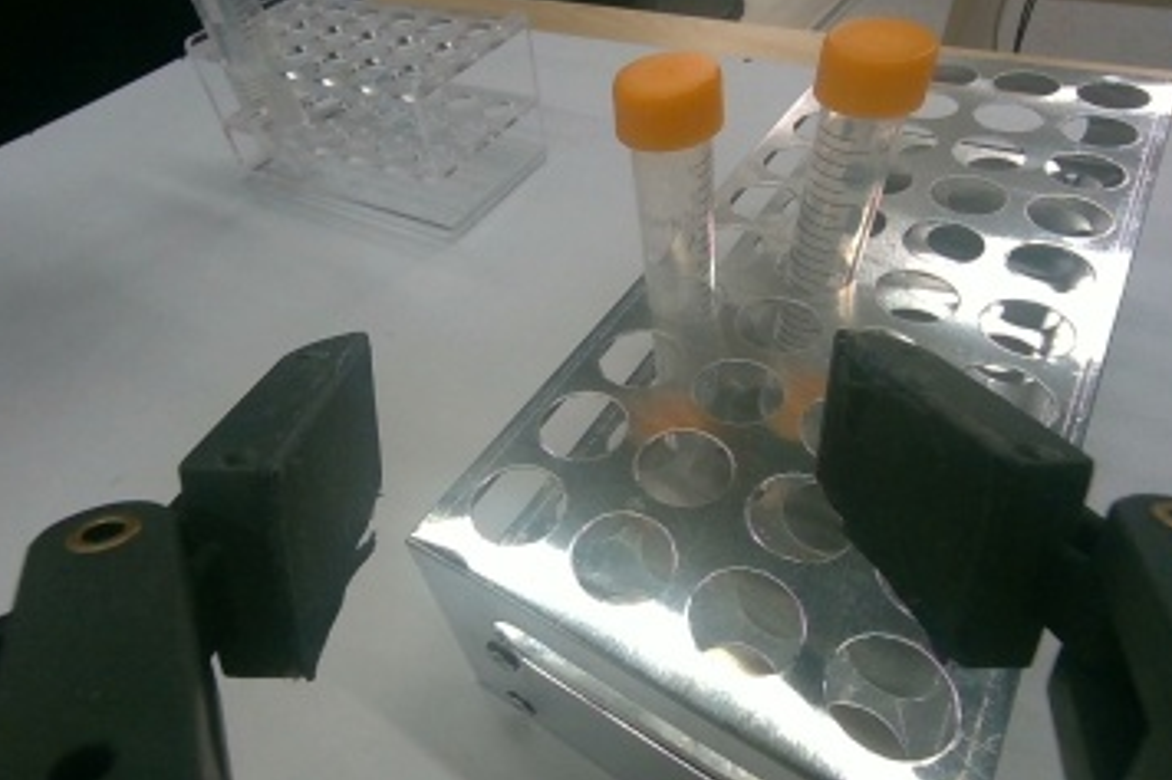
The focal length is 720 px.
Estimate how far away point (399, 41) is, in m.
0.327
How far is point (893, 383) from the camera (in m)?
0.087
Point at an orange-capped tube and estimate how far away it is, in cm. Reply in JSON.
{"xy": [669, 87], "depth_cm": 13.2}
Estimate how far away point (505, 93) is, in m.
0.346
